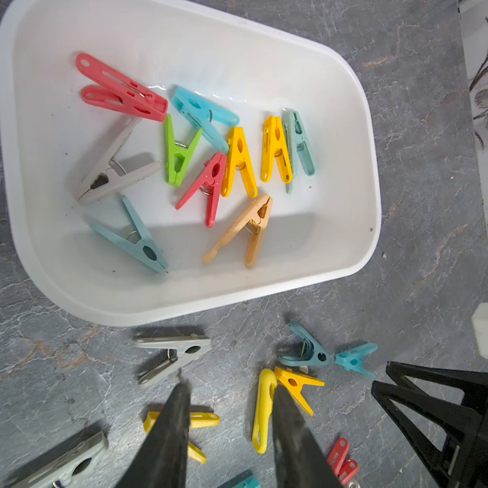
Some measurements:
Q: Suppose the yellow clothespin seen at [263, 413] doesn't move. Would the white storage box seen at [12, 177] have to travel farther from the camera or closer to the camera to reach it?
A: Closer.
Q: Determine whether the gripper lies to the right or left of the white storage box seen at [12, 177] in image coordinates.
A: Right.
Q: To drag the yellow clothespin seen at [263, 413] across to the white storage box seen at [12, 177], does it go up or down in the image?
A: Up.
